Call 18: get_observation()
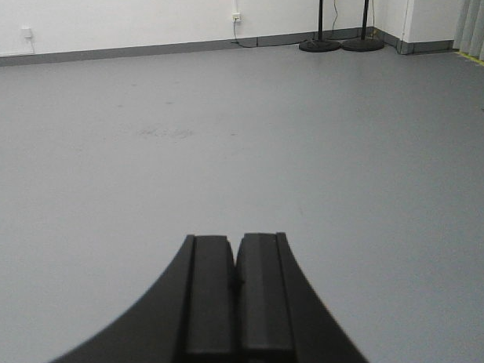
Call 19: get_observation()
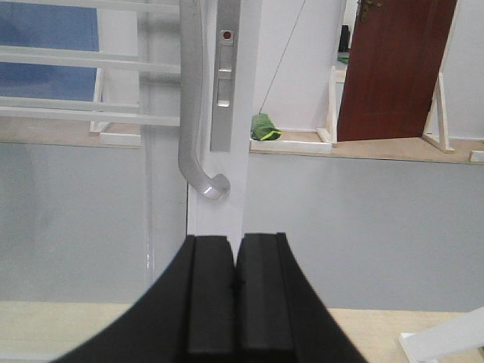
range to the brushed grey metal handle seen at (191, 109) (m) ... 0.43
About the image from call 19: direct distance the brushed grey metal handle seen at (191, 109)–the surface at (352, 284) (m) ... 1.31
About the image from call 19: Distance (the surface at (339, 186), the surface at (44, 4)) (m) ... 2.06
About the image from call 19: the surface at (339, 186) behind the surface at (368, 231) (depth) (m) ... 0.42
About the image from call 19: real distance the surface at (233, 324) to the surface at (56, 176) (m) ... 0.53
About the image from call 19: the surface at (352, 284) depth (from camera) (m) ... 1.55
